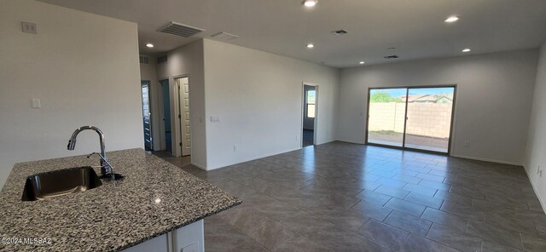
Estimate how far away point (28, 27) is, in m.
2.799
